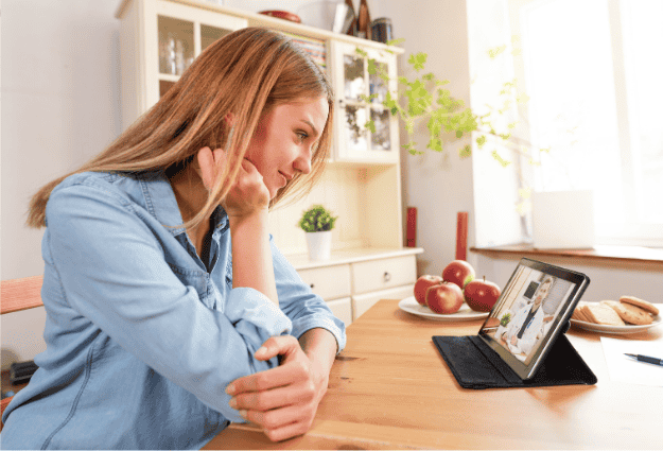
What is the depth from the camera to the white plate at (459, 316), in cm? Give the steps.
Opposite edges: (398, 304), (487, 316)
Real span parallel to the image plane: about 22.7 cm
Span in pixels = sqrt((487 - 398)^2 + (316 - 304)^2) = 90 px
Focal length: about 420 px
Distance = focal length * real span / span in pixels = 420 * 22.7 / 90 = 105.9 cm
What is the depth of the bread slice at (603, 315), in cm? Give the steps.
Opposite edges: (582, 309), (624, 325)
Real span parallel to the image plane: about 9.7 cm
Span in pixels = sqrt((624 - 582)^2 + (325 - 309)^2) = 45 px
Distance = focal length * real span / span in pixels = 420 * 9.7 / 45 = 90.5 cm
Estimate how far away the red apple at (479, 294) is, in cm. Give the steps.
Opposite edges: (463, 293), (500, 293)
Real span parallel to the image plane: about 9.5 cm
Span in pixels = 500 - 463 = 37 px
Distance = focal length * real span / span in pixels = 420 * 9.5 / 37 = 107.8 cm
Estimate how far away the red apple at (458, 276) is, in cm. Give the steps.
Opposite edges: (445, 266), (473, 279)
Real span parallel to the image plane: about 9.1 cm
Span in pixels = sqrt((473 - 445)^2 + (279 - 266)^2) = 31 px
Distance = focal length * real span / span in pixels = 420 * 9.1 / 31 = 123.3 cm
